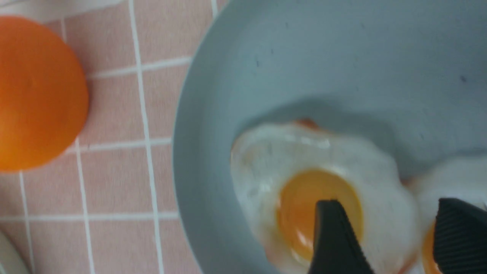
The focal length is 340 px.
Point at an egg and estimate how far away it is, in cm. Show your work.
Pixel: (299, 164)
Edges: (236, 198), (413, 198)
Apparent span = 413 - 236 = 177 px
Real span ≈ 8.2 cm
Distance from the camera = focal length · real span / apparent span = 340 · 8.2 / 177 = 15.8 cm
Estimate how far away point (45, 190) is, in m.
0.228
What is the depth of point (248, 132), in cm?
17.8
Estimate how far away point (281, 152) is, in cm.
17.0
